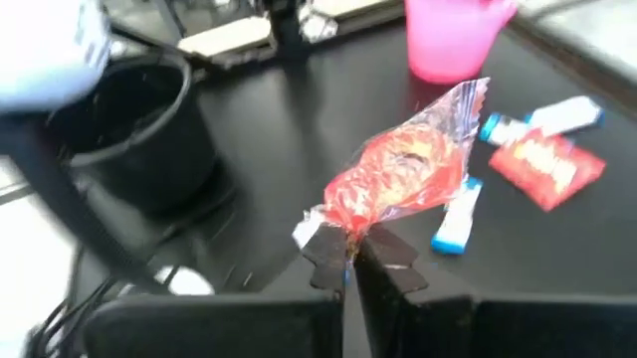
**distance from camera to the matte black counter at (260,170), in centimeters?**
Relative to the camera, the matte black counter at (260,170) sits at a depth of 44.1 cm.

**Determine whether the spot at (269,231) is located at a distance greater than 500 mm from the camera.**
Nope

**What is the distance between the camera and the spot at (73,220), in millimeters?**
The spot at (73,220) has a depth from the camera of 167 mm.

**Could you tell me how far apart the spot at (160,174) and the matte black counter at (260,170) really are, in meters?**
From the spot at (160,174) to the matte black counter at (260,170) it is 0.128 m.

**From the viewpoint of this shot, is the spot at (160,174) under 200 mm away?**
Nope

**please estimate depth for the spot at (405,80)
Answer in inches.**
The depth of the spot at (405,80) is 20.1 in.

